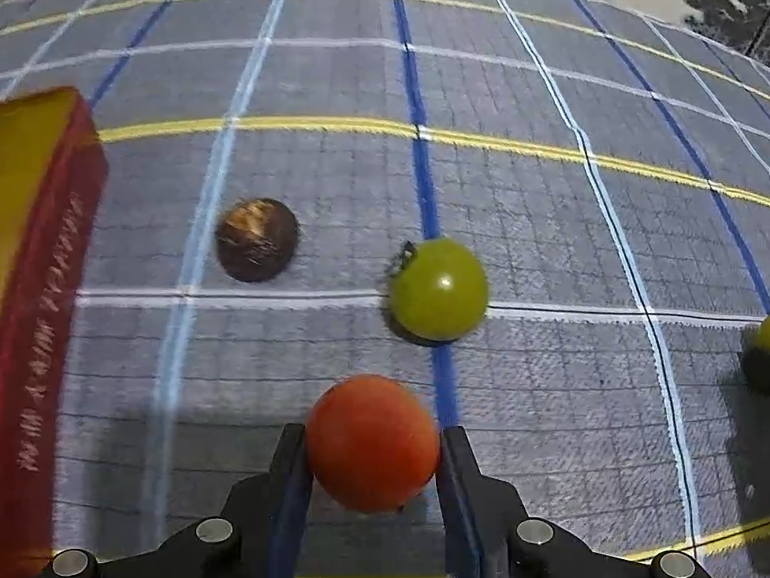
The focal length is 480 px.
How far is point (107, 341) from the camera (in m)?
0.175
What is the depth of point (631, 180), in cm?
25.8
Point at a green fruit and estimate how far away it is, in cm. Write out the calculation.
Location: (437, 300)
Edge pixels: (422, 338), (458, 242)
Apparent span = √((458 - 422)² + (338 - 242)²) = 103 px
Real span ≈ 3.7 cm
Depth = focal length × real span / apparent span = 480 × 3.7 / 103 = 17.2 cm
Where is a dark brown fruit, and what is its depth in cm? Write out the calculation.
Location: (258, 236)
Edge pixels: (257, 199), (257, 281)
Apparent span = 281 - 199 = 82 px
Real span ≈ 3.4 cm
Depth = focal length × real span / apparent span = 480 × 3.4 / 82 = 19.9 cm
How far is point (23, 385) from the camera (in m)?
0.132
